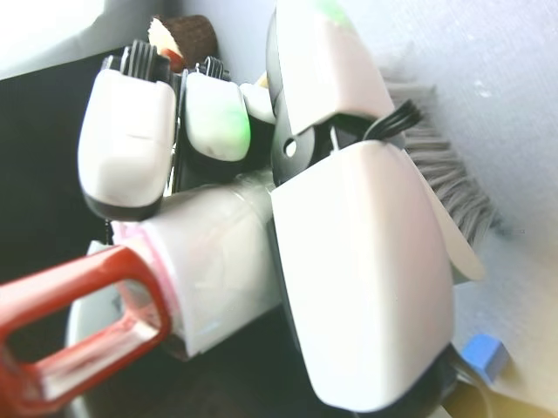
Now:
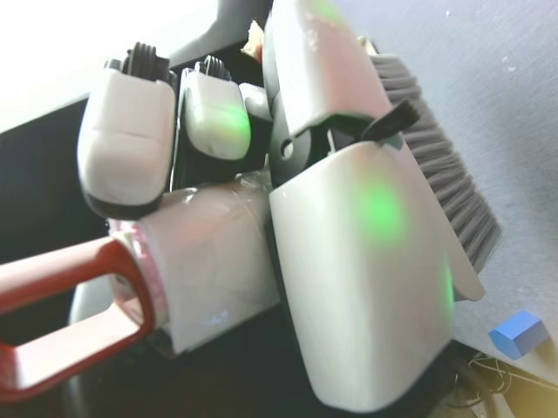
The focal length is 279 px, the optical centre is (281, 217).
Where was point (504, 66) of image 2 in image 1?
[477, 91]
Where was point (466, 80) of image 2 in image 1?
[430, 104]
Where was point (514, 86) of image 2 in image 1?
[487, 114]
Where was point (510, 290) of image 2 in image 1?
[469, 315]
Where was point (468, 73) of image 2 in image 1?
[432, 97]
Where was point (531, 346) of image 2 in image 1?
[496, 369]
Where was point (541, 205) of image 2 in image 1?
[510, 237]
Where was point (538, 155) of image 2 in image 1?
[509, 187]
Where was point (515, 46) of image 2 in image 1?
[491, 71]
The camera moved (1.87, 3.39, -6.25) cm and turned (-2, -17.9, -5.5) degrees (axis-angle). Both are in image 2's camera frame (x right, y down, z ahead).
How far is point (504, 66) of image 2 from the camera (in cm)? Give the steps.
Match in image 1: (477, 91)
Lens distortion: too large to triangulate
Depth by eye ≈ 17.6 cm
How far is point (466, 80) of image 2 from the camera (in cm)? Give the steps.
Match in image 1: (430, 104)
Lens distortion: too large to triangulate
Depth by eye ≈ 20.3 cm
